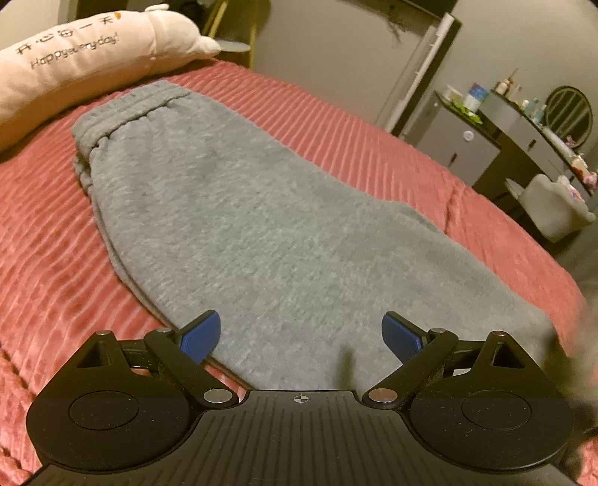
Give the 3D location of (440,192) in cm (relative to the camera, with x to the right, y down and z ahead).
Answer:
(23.9, -9.6, 44.0)

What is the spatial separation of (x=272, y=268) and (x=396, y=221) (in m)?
0.156

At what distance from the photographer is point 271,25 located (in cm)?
137.7

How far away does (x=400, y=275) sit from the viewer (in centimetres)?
24.6

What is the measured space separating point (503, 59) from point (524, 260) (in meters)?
1.452

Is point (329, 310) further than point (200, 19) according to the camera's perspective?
No

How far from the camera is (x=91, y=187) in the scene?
182 mm

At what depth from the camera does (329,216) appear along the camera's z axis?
0.869 feet

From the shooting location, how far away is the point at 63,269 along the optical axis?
0.150 metres

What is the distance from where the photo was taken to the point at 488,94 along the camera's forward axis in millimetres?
1177

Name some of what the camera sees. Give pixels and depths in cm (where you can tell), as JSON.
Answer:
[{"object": "round mirror", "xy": [570, 110]}, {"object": "dark dresser", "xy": [486, 142], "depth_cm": 112.9}, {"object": "pale stool", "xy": [553, 213]}, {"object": "long cream pillow", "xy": [75, 56]}, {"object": "elastic waistband", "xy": [123, 112]}, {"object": "pink ribbed bedspread", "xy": [49, 262]}]

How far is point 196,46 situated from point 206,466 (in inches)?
21.57

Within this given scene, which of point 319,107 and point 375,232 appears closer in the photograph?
point 375,232

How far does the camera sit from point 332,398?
61 millimetres

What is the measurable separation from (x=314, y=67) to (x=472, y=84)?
992 millimetres

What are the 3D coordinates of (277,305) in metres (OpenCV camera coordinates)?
(-0.016, 0.039, 0.189)

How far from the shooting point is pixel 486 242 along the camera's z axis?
403mm

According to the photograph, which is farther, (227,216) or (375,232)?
(375,232)
